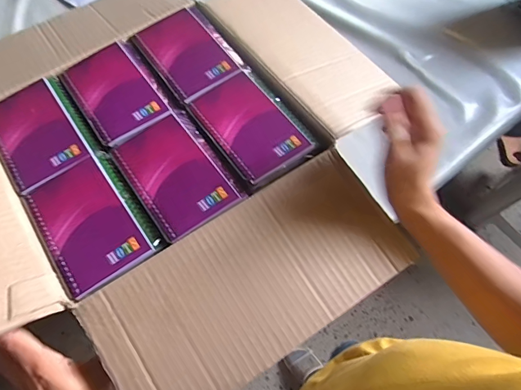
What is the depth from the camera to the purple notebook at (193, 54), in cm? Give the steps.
Edges: (159, 21), (212, 87)
True size across the line of sight ≈ 10.2 cm
Apparent size = √((212 − 159)² + (87 − 21)²) = 85 px
Focal length ≈ 390 px
Distance from the camera = focal length × true size / apparent size = 390 × 10.2 / 85 = 46.8 cm
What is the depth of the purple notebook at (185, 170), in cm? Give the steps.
Edges: (143, 129), (206, 222)
True size across the line of sight ≈ 11.4 cm
Apparent size = √((206 − 143)² + (222 − 129)²) = 112 px
Distance from the camera = focal length × true size / apparent size = 390 × 11.4 / 112 = 39.7 cm
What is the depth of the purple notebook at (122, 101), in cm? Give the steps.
Edges: (91, 55), (139, 130)
True size across the line of sight ≈ 10.5 cm
Apparent size = √((139 − 91)² + (130 − 55)²) = 89 px
Distance from the camera = focal length × true size / apparent size = 390 × 10.5 / 89 = 46.0 cm
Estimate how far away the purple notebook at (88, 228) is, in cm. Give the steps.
Edges: (54, 178), (114, 276)
True size across the line of sight ≈ 11.2 cm
Apparent size = √((114 − 54)² + (276 − 178)²) = 115 px
Distance from the camera = focal length × true size / apparent size = 390 × 11.2 / 115 = 38.0 cm
